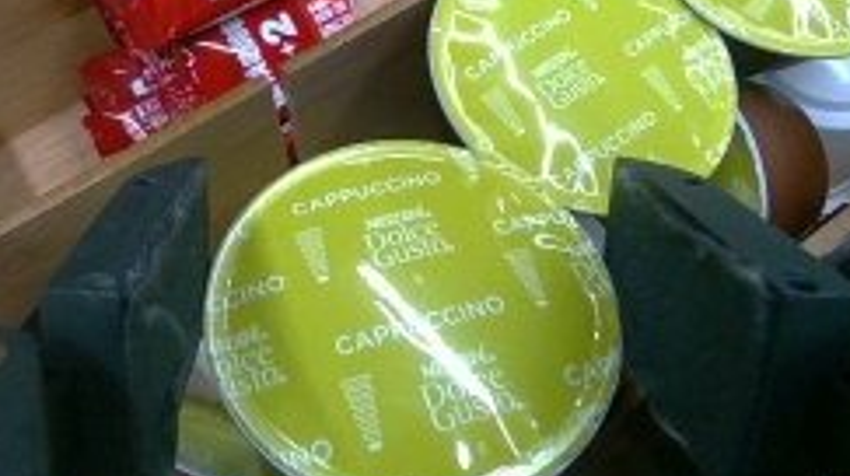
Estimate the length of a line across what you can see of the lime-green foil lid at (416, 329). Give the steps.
True size ≈ 4.3 cm
Edges: (208, 329), (617, 329)
Apparent size = 617 − 208 = 409 px
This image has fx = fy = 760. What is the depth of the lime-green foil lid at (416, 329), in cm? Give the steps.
Distance = focal length × true size / apparent size = 760 × 4.3 / 409 = 8.0 cm
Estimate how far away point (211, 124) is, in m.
0.122
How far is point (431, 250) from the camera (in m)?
0.084
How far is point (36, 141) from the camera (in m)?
0.199
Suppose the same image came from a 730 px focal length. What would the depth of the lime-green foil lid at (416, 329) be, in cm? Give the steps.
Distance = focal length × true size / apparent size = 730 × 4.3 / 409 = 7.7 cm
